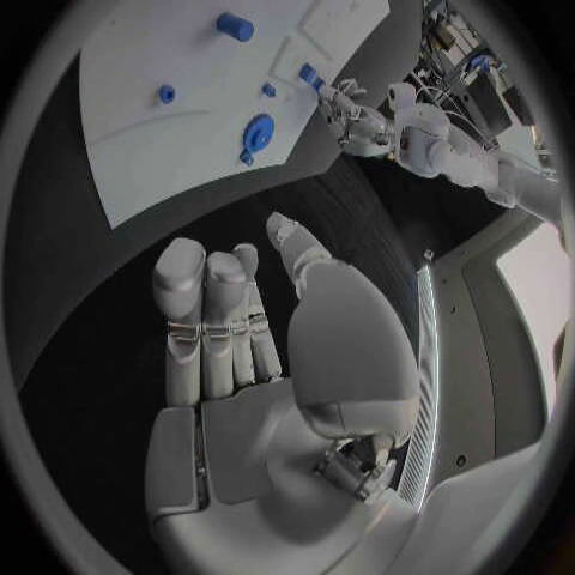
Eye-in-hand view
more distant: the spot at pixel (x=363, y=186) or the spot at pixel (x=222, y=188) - The spot at pixel (x=363, y=186)
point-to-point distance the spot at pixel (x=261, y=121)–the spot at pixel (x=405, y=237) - 283 cm
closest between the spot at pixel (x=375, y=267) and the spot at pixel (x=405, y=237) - The spot at pixel (x=375, y=267)
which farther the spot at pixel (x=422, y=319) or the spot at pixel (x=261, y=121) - The spot at pixel (x=422, y=319)
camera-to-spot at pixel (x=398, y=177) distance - 190 cm
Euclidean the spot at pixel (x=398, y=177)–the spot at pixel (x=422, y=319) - 173 cm
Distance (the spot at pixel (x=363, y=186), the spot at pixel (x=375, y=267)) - 121 cm
